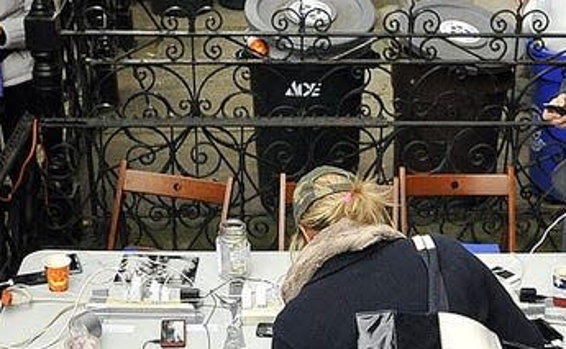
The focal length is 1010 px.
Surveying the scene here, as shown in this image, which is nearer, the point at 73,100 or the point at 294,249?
the point at 294,249

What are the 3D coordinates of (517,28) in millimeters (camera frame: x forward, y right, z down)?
(5120, 1173, -731)

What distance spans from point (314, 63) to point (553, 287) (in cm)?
195

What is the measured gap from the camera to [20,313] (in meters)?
3.57

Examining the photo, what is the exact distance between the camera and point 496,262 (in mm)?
3956

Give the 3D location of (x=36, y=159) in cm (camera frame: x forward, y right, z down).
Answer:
(459, -113, -7)

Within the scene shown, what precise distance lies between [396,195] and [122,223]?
159 centimetres

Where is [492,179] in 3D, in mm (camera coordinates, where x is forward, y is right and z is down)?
(4653, 956, 23)

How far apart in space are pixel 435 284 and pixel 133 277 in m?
1.74

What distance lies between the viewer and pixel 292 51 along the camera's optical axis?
210 inches

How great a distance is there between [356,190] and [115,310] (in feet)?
4.43

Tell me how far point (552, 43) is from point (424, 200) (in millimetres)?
1127

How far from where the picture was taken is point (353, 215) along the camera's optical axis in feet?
8.00

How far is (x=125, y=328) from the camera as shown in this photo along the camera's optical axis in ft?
11.5

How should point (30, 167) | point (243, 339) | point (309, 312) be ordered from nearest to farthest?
1. point (309, 312)
2. point (243, 339)
3. point (30, 167)

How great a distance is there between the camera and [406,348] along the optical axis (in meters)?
2.19

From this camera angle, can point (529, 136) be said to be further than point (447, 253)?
Yes

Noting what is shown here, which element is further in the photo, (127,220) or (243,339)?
(127,220)

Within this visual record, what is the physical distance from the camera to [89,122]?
4763 millimetres

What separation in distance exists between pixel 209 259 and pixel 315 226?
152 centimetres

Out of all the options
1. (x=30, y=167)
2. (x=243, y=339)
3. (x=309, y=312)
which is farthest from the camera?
(x=30, y=167)

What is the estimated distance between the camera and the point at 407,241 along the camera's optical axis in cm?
238

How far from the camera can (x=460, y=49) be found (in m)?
5.58
